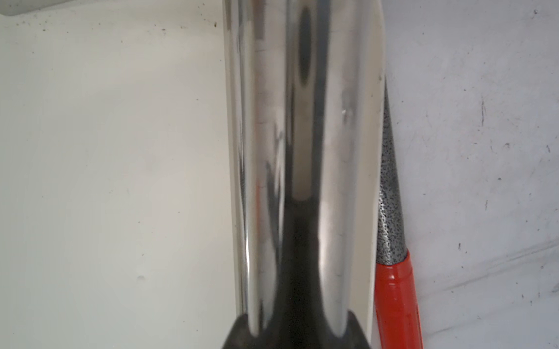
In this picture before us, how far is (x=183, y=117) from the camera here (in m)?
0.186

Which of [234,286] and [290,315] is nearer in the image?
[290,315]

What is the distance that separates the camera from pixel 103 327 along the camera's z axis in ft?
0.739

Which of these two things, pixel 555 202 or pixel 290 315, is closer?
pixel 290 315

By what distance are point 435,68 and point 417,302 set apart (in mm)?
139

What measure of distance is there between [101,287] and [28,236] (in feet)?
0.163

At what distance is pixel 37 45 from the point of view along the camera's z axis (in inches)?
6.79

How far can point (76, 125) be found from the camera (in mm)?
186

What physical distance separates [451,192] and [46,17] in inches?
9.74

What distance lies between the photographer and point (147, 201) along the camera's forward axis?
0.200 m

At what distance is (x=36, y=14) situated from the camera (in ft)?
0.550

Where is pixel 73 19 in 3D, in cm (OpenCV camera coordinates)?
(-10.5, -7.5, 16.9)

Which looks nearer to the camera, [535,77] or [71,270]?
[535,77]

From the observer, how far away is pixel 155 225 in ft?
0.673

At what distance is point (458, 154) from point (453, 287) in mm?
91

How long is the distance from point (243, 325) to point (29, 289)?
201 millimetres

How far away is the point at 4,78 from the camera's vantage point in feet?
0.580

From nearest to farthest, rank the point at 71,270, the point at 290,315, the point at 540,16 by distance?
the point at 290,315
the point at 540,16
the point at 71,270

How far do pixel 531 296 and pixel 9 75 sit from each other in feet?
1.155

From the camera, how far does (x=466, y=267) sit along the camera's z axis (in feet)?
0.742

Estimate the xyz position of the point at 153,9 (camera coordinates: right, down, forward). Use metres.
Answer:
(-0.065, -0.080, 0.168)

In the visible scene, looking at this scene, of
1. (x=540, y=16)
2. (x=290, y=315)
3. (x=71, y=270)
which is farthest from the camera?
(x=71, y=270)

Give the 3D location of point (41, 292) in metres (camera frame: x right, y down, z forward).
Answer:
(-0.143, 0.066, 0.216)
